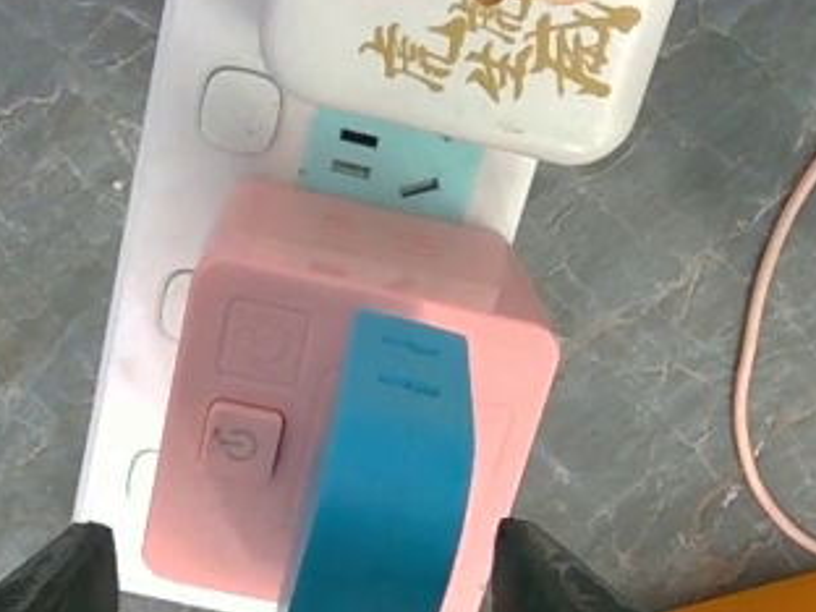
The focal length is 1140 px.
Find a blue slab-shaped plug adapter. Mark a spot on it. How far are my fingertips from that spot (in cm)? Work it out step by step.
Where the fingertips would meet: pixel (301, 548), depth ≈ 14.9 cm
Blue slab-shaped plug adapter: pixel (364, 563), depth ≈ 12.3 cm
Ahead = object depth - fingertip depth = 12.3 - 14.9 = -2.6 cm
Right of the fingertips ≈ 0.7 cm
Down from the fingertips ≈ -0.2 cm
Total distance = √(ahead² + right² + down²) = √((-2.6)² + 0.7² + (-0.2)²) = 2.7 cm
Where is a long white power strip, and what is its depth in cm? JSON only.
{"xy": [200, 119], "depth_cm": 22.1}
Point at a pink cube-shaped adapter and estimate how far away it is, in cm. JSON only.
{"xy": [262, 341], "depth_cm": 17.6}
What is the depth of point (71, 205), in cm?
26.0
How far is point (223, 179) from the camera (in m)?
0.226
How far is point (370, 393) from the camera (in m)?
0.131
